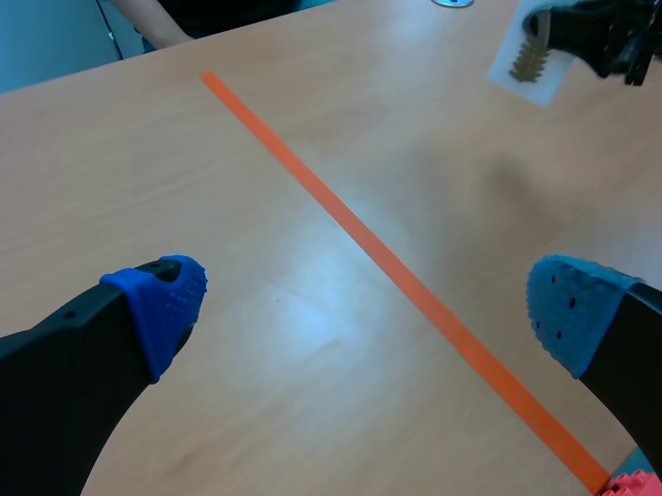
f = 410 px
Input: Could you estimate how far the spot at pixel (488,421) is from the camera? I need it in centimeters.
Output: 28.6
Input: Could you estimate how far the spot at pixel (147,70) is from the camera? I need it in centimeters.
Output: 52.9
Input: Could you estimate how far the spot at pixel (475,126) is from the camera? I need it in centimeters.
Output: 48.6
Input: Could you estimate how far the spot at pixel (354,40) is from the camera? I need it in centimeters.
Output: 59.3
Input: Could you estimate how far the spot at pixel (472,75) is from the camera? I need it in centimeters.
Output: 55.2
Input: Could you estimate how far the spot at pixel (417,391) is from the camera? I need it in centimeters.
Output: 29.7
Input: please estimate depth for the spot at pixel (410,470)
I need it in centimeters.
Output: 26.7
